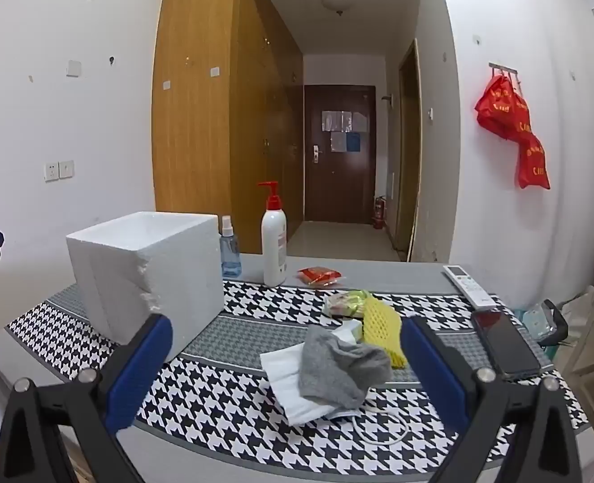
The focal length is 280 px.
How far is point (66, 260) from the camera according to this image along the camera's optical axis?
3.283ft

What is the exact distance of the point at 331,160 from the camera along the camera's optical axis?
3.85 meters

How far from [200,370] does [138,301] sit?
11.6 centimetres

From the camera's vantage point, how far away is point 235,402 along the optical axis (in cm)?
26.0

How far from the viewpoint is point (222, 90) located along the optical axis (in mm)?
1402

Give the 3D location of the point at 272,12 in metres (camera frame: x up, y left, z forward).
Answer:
(2.163, 0.205, 1.920)

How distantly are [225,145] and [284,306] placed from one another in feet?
4.25

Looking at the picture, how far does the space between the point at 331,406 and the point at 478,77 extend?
1.58m

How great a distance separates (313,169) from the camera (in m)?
3.93

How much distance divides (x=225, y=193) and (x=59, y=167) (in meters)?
0.98

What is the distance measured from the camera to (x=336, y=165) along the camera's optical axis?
385.9 cm

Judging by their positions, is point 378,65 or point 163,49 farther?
point 378,65

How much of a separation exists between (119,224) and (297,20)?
3110 mm

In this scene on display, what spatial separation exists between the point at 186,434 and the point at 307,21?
134.22 inches

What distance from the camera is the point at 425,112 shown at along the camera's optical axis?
1731 mm

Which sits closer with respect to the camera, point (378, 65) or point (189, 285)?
point (189, 285)

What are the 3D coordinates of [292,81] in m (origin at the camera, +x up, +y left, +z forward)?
(1.917, 0.037, 2.912)

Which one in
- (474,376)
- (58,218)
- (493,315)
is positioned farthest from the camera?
(58,218)

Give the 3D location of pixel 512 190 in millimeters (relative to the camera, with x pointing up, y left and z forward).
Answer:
(270, -1188, 1150)

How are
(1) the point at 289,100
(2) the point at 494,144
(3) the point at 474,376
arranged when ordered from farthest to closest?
(1) the point at 289,100, (2) the point at 494,144, (3) the point at 474,376

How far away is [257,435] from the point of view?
0.22 m

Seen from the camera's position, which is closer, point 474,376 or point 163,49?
point 474,376

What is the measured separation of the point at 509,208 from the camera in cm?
118.2
